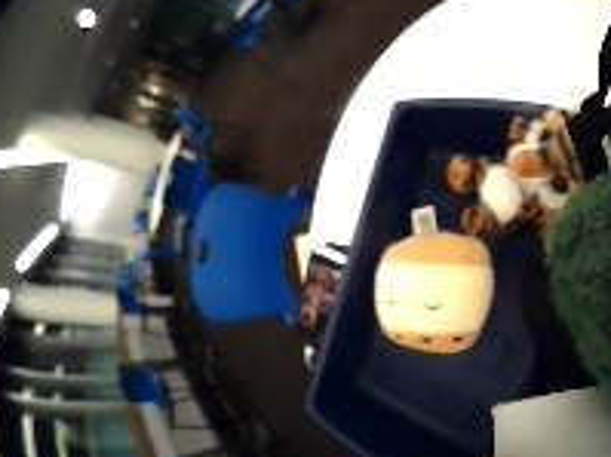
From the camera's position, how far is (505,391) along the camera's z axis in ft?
0.57

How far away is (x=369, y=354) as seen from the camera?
12.14 inches

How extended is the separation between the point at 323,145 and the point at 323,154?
0.243ft

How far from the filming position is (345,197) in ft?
1.25

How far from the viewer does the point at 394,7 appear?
4.312 feet

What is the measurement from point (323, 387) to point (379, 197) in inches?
9.94

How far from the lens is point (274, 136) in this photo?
199.4cm

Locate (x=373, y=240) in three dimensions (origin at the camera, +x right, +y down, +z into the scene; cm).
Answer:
(7.6, 1.4, 26.2)

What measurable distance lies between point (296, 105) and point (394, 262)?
198.5 cm

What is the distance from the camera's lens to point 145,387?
137.4 centimetres

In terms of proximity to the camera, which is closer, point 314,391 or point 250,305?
point 314,391

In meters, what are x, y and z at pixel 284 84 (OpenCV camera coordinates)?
(-0.224, -1.405, 2.076)

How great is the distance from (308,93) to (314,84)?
0.09 metres

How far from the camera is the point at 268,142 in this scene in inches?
80.18

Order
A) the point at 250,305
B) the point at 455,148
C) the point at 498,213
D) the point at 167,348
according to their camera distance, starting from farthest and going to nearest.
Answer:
the point at 167,348, the point at 250,305, the point at 455,148, the point at 498,213

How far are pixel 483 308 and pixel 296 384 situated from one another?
164.3 centimetres

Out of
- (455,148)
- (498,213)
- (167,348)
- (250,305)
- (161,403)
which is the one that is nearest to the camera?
(498,213)

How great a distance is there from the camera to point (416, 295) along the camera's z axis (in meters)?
0.19

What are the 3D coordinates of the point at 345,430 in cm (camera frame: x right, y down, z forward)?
(4.4, 24.5, 22.8)

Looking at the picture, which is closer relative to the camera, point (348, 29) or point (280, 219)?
point (280, 219)

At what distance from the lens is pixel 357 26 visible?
1.56 m

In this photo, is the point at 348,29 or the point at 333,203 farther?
the point at 348,29

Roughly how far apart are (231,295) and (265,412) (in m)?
1.55
